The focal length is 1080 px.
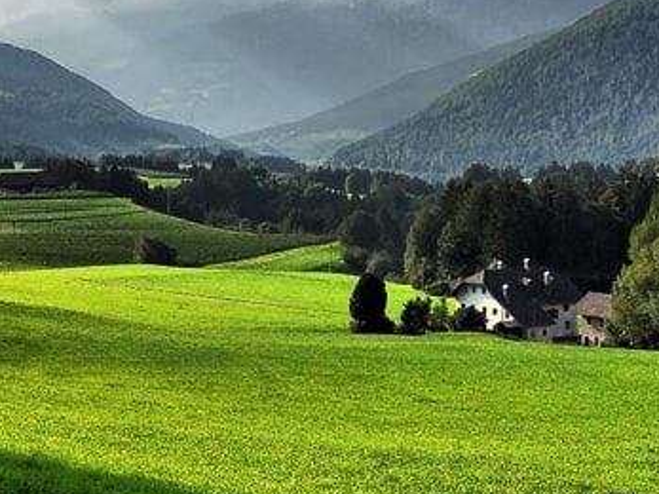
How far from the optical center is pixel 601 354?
66919 millimetres

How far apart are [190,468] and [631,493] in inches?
366

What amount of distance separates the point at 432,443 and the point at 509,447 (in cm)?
209

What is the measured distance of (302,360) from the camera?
55896mm

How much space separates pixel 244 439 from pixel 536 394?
1960cm

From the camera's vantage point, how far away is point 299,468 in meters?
24.5

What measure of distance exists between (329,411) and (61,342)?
76.6 feet

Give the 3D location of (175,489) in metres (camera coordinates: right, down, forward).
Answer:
(-2.99, 4.66, 20.78)

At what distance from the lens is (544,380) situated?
50.5 m

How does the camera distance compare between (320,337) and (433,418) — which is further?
(320,337)

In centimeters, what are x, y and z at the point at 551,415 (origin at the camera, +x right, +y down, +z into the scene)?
(764, 583, 3894)

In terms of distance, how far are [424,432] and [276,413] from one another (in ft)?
18.1

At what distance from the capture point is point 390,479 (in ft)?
77.9

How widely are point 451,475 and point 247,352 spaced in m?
34.5

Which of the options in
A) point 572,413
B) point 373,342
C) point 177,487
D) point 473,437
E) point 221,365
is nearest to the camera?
point 177,487

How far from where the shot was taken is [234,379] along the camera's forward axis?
1810 inches

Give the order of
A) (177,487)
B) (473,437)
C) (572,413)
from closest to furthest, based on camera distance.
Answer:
(177,487)
(473,437)
(572,413)

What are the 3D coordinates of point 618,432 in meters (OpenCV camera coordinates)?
(8.76, 5.65, 34.55)

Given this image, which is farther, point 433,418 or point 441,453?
point 433,418

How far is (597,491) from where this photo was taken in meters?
23.6

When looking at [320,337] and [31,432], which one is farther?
[320,337]

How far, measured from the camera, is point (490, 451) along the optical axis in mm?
28964

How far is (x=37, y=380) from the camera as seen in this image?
1635 inches
